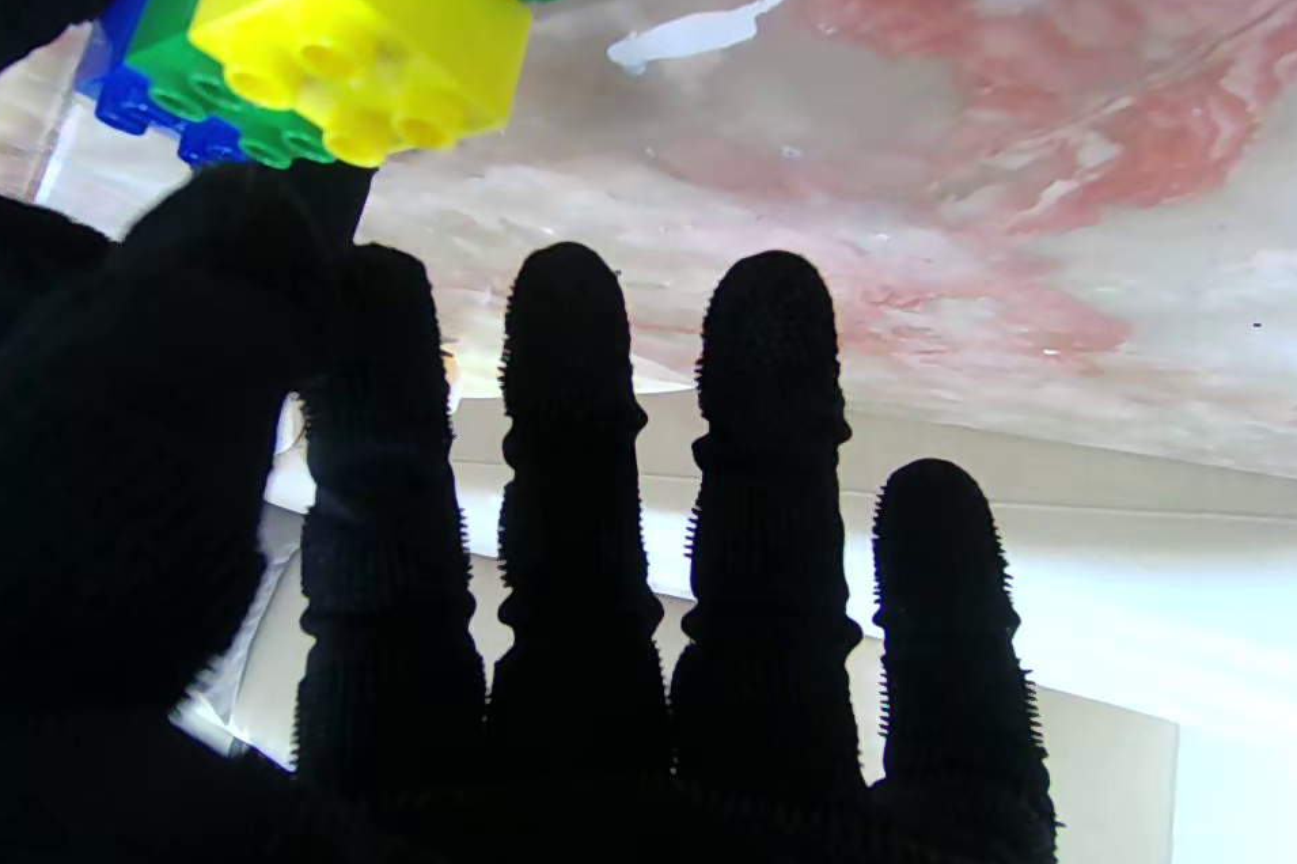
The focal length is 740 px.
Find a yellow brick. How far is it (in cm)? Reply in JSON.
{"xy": [360, 21], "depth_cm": 8.8}
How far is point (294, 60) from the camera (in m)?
0.098
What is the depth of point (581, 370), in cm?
12.0
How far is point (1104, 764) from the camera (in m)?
0.335
